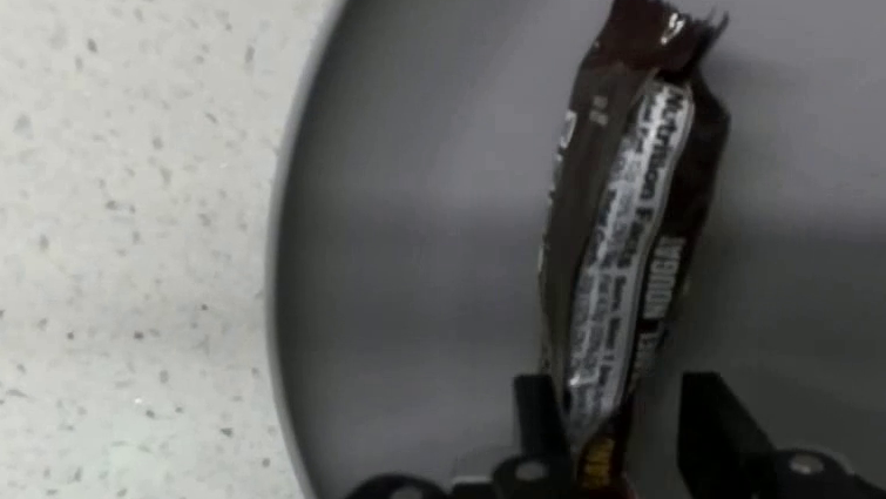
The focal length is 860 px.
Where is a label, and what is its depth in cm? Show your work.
Position in the image: (627, 264)
Edge pixels: (581, 444), (678, 87)
Size in pixels = √((678 - 581)² + (444 - 87)²) = 370 px
True size ≈ 6.7 cm
Distance from the camera = focal length × true size / size in pixels = 860 × 6.7 / 370 = 15.6 cm
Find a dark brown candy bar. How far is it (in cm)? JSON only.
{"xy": [648, 121], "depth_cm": 14.2}
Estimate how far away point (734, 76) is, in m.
0.170
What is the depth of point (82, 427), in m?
0.197
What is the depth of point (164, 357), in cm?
19.1
